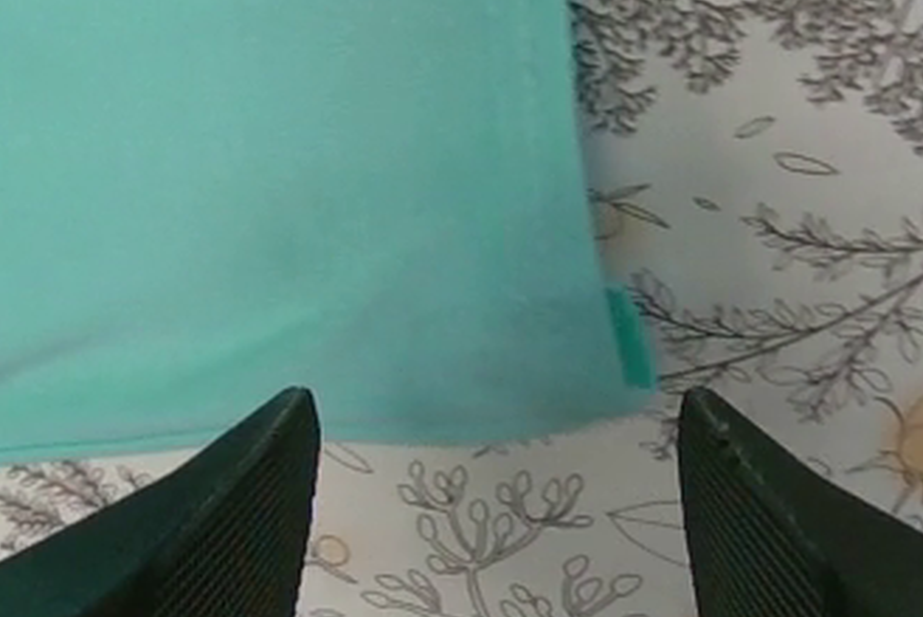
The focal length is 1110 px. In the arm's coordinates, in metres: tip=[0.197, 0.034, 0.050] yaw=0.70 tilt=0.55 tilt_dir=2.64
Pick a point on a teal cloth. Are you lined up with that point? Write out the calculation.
Teal cloth: at (88, 77)
Going straight down, the gripper lands at: (549, 300)
Offset right in the image ~ -0.082 m
Offset up in the image ~ 0.033 m
Image right, in the arm's axes = (cos(yaw), sin(yaw)) = (cos(0.70), sin(0.70)) = (0.765, 0.644)
Image up, in the arm's axes = (-sin(yaw), cos(yaw)) = (-0.644, 0.765)
Move = offset right * image right + offset up * image up = -0.082 * (0.765, 0.644) + 0.033 * (-0.644, 0.765) = (-0.084, -0.028) m
Target = tip + move = (0.197, 0.034) + (-0.084, -0.028) = (0.113, 0.006) m
Distance to move = sqrt((-0.084)**2 + (-0.028)**2) = 0.089 m
Lined up (within 0.02 m)? 0.089 >= 0.02, so no
